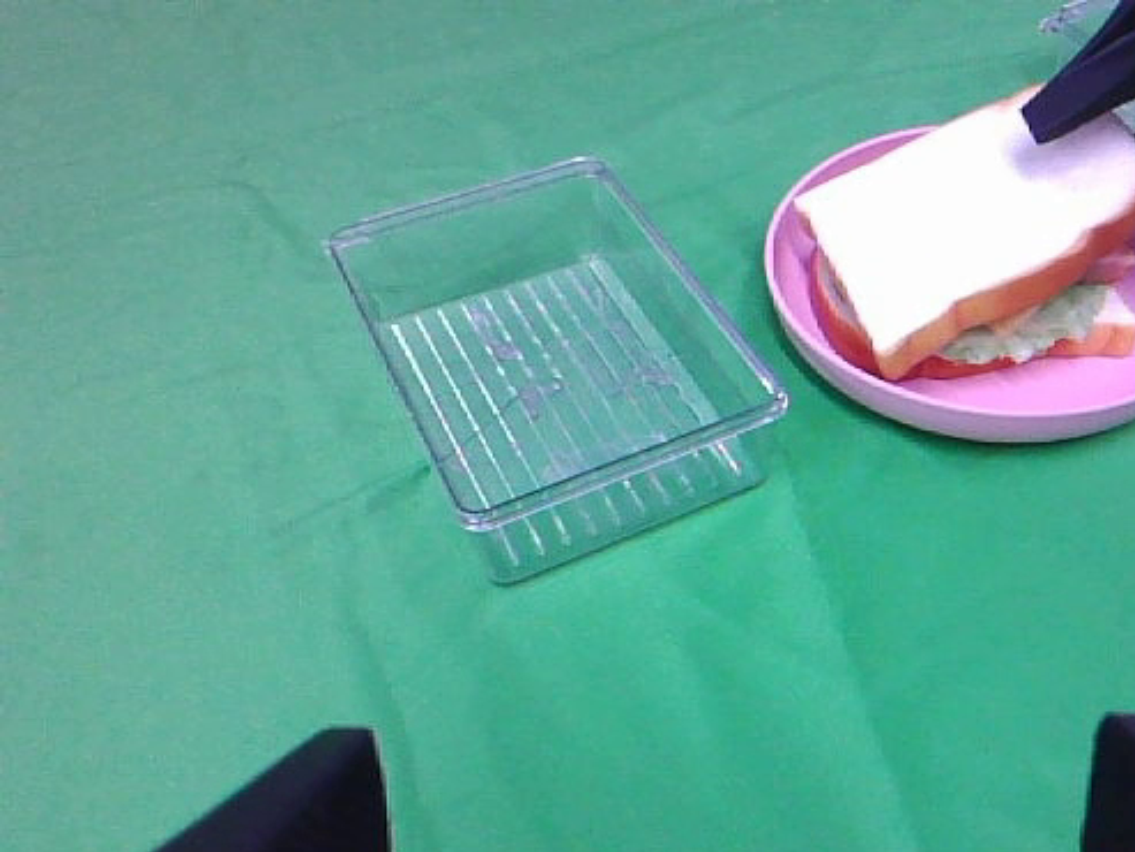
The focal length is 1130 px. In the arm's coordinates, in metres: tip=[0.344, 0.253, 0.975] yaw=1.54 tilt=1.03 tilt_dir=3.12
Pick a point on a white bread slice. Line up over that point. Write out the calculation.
White bread slice: at (974, 219)
Where the gripper would land: below the picture
Error right in the picture ≈ 0.105 m
Error up in the picture ≈ 0.342 m
Picture right, in the arm's axes = (cos(yaw), sin(yaw)) = (cos(1.54), sin(1.54)) = (0.031, 1.000)
Picture up, in the arm's axes = (-sin(yaw), cos(yaw)) = (-1.000, 0.031)
Move = error right * picture right + error up * picture up = 0.105 * (0.031, 1.000) + 0.342 * (-1.000, 0.031) = (-0.339, 0.116) m
Goal = tip + move = (0.344, 0.253) + (-0.339, 0.116) = (0.005, 0.369) m
Distance to move = sqrt((-0.339)^2 + 0.116^2) = 0.358 m
Lined up before moving (within 0.02 m)? 0.358 >= 0.02, so no
